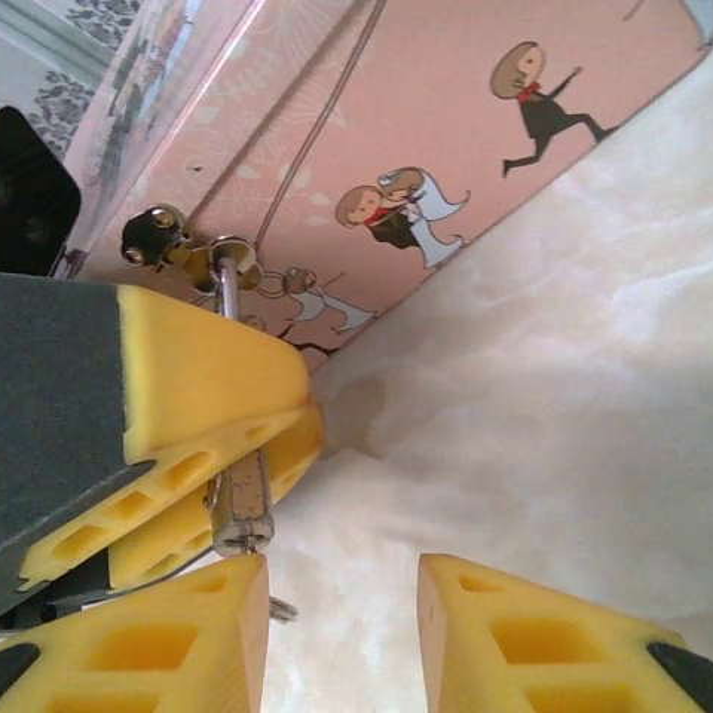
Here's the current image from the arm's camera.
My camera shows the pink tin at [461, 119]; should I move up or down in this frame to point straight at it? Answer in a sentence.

In the gripper's camera frame, the direction toward the pink tin at [461, 119] is up.

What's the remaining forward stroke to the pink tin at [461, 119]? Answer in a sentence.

Measured along the approach axis, the fingertips are short of the pink tin at [461, 119] by 7.5 cm.

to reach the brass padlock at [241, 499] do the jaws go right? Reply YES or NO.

NO.

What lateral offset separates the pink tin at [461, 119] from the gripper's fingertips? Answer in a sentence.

Measured sideways from the fingers, the position of the pink tin at [461, 119] is 2.7 cm to the right.

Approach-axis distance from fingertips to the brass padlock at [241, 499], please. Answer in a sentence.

The remaining forward travel before the fingers are even with the brass padlock at [241, 499] is 2.4 cm.

